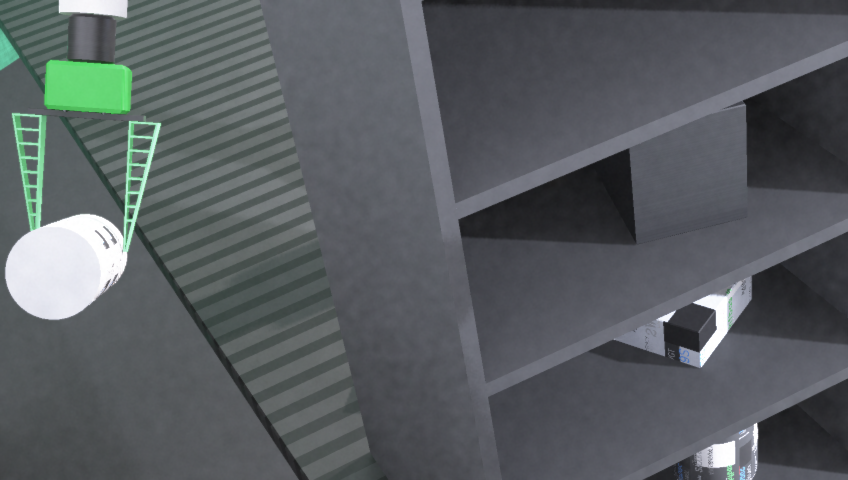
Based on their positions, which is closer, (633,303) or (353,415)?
(633,303)

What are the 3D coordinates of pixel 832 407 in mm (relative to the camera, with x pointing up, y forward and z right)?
(-144, 1218, 351)

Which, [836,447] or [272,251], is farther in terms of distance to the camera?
[272,251]

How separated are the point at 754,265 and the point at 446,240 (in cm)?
25.7

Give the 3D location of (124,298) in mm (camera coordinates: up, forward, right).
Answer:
(-125, 3026, -639)

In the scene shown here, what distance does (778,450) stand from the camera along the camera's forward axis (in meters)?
1.234

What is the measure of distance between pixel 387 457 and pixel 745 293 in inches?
13.57

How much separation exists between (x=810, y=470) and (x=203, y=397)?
5.596ft

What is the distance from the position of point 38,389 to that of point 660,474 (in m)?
1.873

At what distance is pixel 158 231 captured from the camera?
1.663m

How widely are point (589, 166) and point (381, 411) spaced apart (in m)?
0.280

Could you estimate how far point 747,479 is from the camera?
120.1 centimetres

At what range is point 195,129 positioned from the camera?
183.4 cm

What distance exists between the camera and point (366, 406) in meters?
1.255

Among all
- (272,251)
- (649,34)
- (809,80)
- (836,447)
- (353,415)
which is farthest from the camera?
(272,251)

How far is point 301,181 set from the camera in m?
1.701

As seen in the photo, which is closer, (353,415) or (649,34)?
(649,34)

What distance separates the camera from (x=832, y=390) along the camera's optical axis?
3.958 feet

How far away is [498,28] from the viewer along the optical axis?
99.9cm

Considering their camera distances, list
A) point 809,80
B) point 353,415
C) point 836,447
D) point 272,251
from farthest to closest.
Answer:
point 272,251, point 353,415, point 836,447, point 809,80

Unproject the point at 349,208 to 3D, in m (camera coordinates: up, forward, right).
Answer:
(0.023, 1.031, -0.054)

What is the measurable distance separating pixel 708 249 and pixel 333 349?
1.784 feet

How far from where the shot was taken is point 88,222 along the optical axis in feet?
4.095
